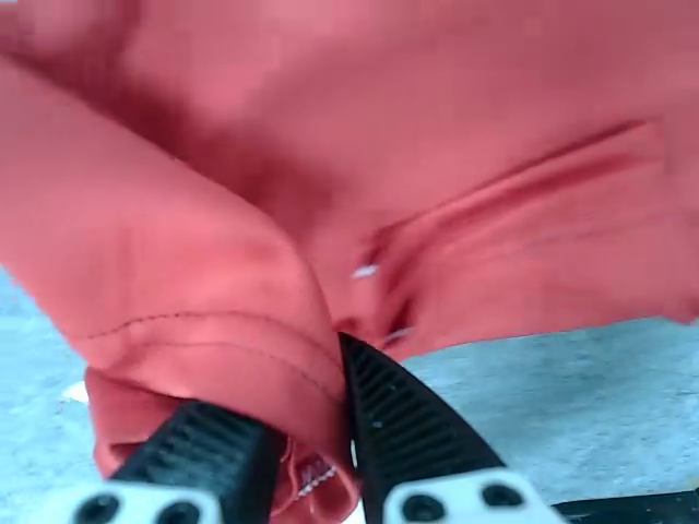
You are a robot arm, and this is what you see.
* **depth reading for the small white label at x=365, y=271:** 17.8cm
* **the surface at x=263, y=63 camera range:** 14.0cm
* **camera range to the surface at x=512, y=162:** 16.0cm
* **the surface at x=300, y=121 depth:** 15.0cm
* **measured depth of the surface at x=384, y=380:** 10.7cm
* **lens-to-surface at x=468, y=365 distance:** 21.9cm
